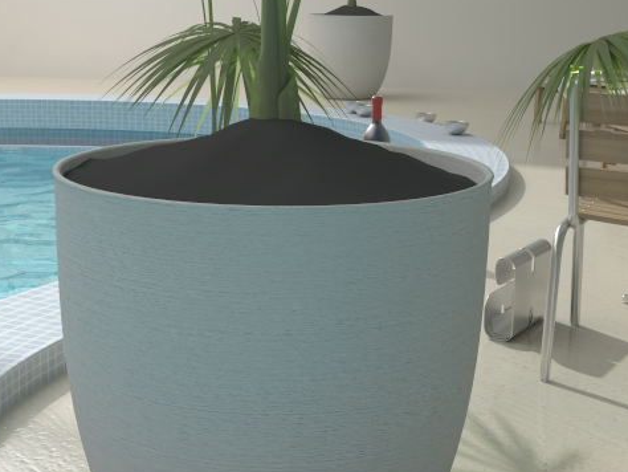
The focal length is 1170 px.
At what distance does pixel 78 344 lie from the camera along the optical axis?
166 cm

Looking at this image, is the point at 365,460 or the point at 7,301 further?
the point at 7,301

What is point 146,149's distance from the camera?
6.10 ft

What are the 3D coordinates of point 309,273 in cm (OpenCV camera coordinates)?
(-1, 5, 149)

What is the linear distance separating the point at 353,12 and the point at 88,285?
24.7 feet

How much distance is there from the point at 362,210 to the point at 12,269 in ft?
11.5

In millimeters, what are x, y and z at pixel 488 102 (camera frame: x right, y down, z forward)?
(1316, -1012, 8965)

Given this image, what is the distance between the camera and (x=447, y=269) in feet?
5.24

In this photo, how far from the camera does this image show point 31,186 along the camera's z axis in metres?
6.59

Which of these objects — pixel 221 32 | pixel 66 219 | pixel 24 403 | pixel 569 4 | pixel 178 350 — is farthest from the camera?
pixel 569 4

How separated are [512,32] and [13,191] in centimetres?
489

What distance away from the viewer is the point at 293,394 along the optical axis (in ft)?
5.02

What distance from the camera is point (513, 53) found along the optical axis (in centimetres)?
978

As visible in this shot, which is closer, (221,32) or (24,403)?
(221,32)

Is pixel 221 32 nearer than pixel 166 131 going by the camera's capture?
Yes

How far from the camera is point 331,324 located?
4.97 ft

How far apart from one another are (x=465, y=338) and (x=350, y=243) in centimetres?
28

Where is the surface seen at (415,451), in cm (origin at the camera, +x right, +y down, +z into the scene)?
(14, 29, 165)

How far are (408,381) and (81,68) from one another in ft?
30.7

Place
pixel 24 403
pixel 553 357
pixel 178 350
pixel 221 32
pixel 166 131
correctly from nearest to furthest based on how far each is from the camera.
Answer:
pixel 178 350, pixel 221 32, pixel 24 403, pixel 553 357, pixel 166 131

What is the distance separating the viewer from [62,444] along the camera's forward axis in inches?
92.7

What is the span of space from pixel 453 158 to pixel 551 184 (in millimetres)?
3634

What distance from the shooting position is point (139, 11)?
10296mm
